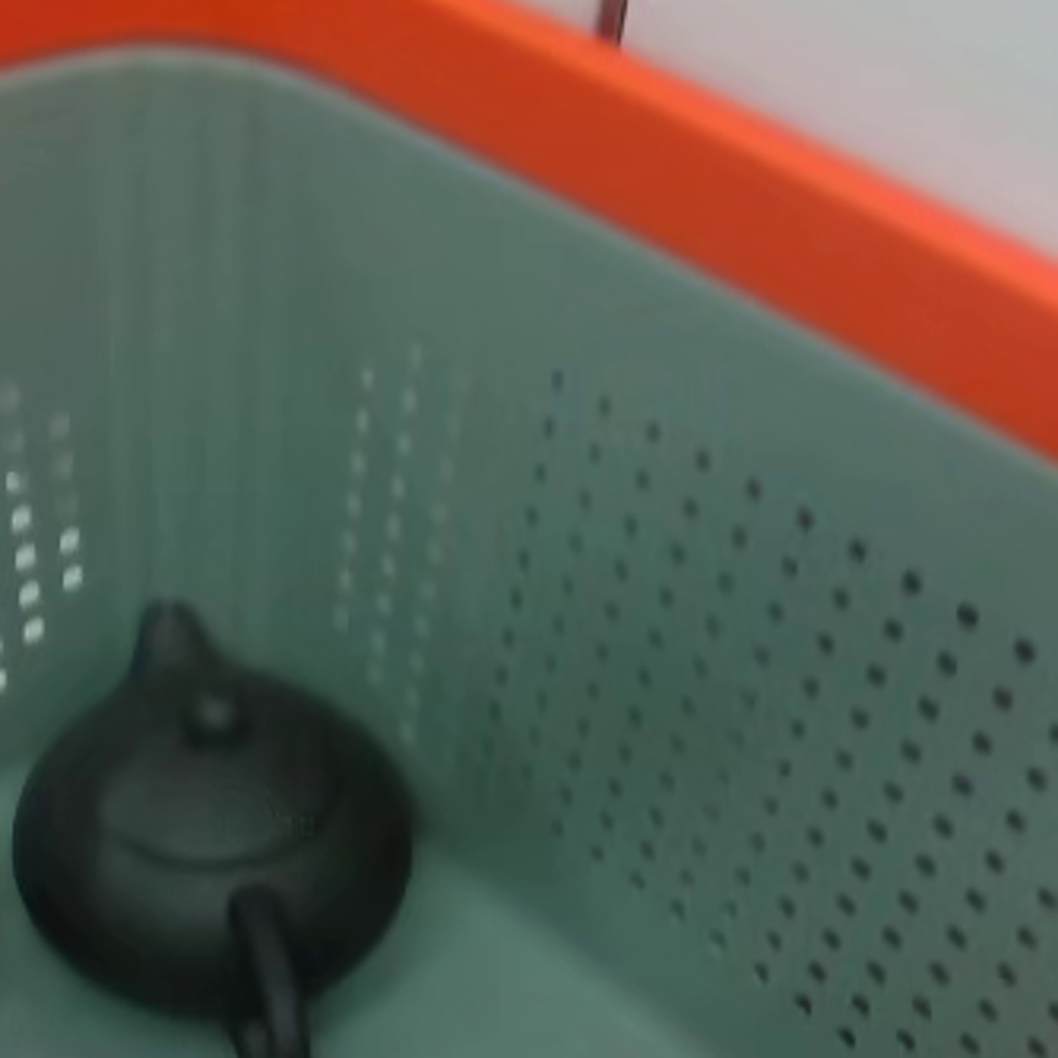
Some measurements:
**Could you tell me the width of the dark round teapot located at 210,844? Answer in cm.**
7.7 cm

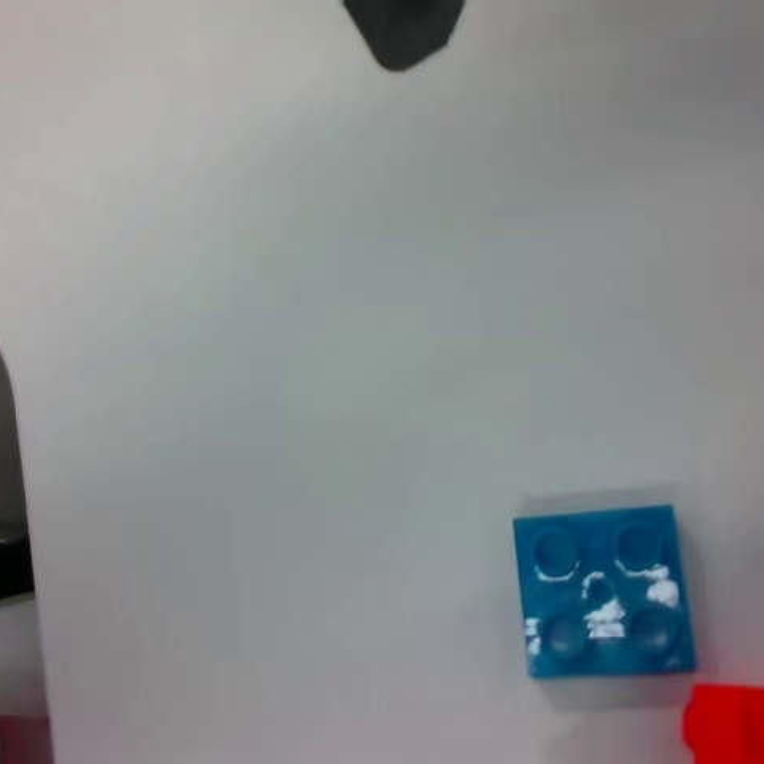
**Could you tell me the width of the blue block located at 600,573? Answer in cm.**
3.1 cm

